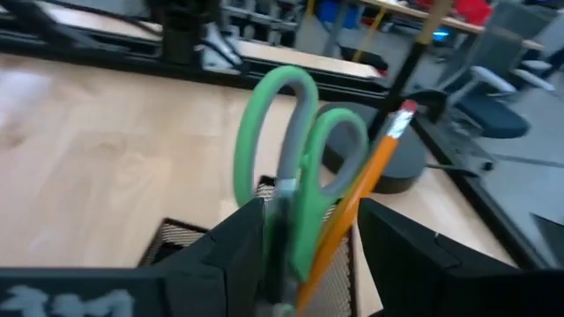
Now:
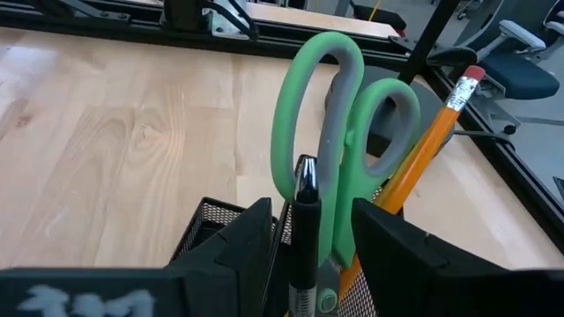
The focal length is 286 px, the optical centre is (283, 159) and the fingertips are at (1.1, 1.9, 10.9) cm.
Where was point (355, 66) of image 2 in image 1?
[309, 97]
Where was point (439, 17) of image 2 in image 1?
[410, 59]
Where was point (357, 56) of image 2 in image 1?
[310, 88]
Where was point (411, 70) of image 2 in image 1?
[386, 107]
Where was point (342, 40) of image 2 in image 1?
[299, 74]
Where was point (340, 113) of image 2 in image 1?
[296, 138]
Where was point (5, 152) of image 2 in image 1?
out of view
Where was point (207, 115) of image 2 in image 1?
[196, 143]
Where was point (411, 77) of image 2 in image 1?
[385, 113]
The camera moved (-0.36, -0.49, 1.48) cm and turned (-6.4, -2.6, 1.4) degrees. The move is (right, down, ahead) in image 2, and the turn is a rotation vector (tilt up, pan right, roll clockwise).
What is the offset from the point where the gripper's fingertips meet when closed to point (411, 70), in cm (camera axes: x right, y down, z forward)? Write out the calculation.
Match in image 1: (386, 107)
Lens distortion: small
With the camera's turn undone = (386, 107) rotated by (6.4, 2.6, -1.4) degrees = (402, 69)
Disparity in x = 402 - 411 = -9 px, too small to triangulate
Depth ≈ 30.0 cm
Right of the camera ≈ 13.6 cm
Down from the camera ≈ -9.5 cm
Offset = (right, down, depth) - fingertips = (13.6, -9.5, 30.0) - (1.1, 1.9, 10.9) = (12.5, -11.4, 19.1) cm
Would the fingertips close on that exact spot? no
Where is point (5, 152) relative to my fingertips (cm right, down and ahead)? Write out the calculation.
Match in image 1: out of view, so can't triangulate
Depth ≈ 22.0 cm
Right of the camera ≈ -21.6 cm
Down from the camera ≈ -0.5 cm
Offset = (right, down, depth) - fingertips = (-21.6, -0.5, 22.0) - (1.1, 1.9, 10.9) = (-22.7, -2.4, 11.1) cm
Would the fingertips close on that exact spot? no
